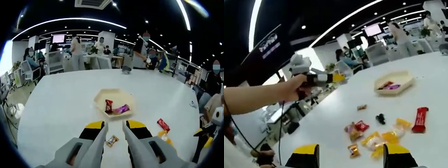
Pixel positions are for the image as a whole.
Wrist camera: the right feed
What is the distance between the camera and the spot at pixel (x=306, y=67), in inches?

13.0 inches

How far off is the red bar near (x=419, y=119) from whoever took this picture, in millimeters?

177 millimeters

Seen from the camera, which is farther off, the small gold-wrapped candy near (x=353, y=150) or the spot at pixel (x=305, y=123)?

the spot at pixel (x=305, y=123)

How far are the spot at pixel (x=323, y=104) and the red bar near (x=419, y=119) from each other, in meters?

0.612 meters

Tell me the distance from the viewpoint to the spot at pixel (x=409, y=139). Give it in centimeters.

16.0 centimeters

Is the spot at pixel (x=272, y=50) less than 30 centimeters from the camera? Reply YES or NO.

NO

